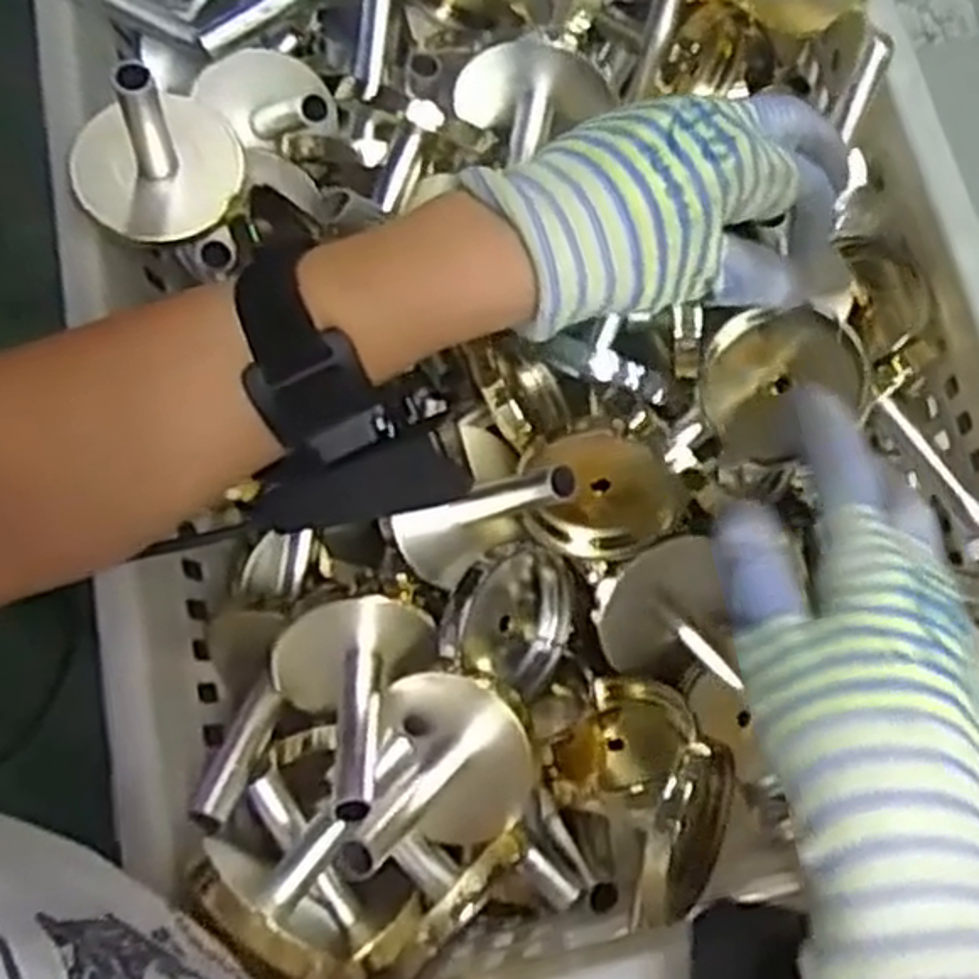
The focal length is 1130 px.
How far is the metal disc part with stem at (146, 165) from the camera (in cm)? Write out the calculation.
Opposite edges: (82, 127), (226, 217)
True size ≈ 6.9 cm
Size in pixels = √((226 - 82)² + (217 - 127)²) = 170 px
Depth = focal length · true size / size in pixels = 1130 · 6.9 / 170 = 45.9 cm
